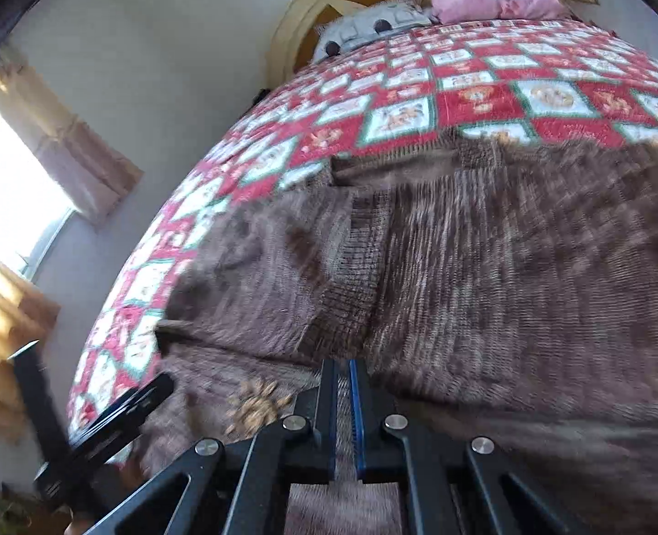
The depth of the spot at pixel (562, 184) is 12.0 centimetres.
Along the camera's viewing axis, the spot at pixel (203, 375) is 18.2 centimetres out.
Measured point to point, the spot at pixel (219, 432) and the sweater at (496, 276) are 18.0 centimetres apart.
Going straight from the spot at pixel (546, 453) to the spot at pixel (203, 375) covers 21.0 centimetres.
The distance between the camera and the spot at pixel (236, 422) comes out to 14.3 centimetres.
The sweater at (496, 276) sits 11.6 centimetres from the camera.
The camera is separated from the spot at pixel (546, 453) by 5.9 centimetres.
